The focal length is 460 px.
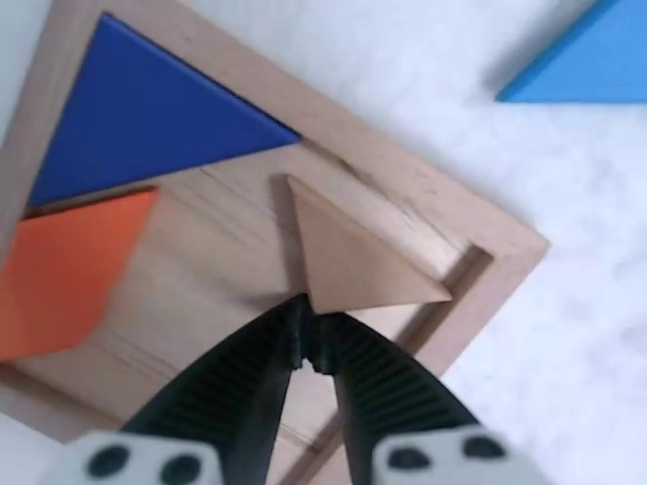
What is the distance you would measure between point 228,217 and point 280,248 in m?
0.016

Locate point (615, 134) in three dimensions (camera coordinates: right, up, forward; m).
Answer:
(0.071, 0.024, 0.111)

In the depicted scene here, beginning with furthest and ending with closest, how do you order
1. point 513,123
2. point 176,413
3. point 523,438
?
point 523,438 > point 513,123 > point 176,413

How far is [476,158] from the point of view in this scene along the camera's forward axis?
0.374 feet

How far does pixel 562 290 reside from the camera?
12.4 centimetres

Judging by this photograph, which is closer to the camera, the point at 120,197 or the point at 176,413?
the point at 176,413

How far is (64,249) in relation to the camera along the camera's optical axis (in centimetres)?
11.6

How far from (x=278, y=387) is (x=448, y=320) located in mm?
45

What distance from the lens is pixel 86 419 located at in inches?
5.23

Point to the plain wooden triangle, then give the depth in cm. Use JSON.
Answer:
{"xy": [354, 258], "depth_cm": 11.6}

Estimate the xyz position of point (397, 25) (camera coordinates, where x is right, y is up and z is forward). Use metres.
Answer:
(0.018, 0.048, 0.106)

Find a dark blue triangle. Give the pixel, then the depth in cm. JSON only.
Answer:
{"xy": [142, 111], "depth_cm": 10.3}

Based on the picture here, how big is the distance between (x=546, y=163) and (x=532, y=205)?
11 millimetres

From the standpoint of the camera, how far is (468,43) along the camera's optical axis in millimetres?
106

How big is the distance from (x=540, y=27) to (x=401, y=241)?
5.8cm

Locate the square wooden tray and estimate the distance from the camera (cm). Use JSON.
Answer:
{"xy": [404, 177], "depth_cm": 10.5}

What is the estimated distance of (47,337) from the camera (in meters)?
0.126

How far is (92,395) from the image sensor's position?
134mm

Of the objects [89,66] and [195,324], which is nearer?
[89,66]

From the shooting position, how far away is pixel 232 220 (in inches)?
4.78
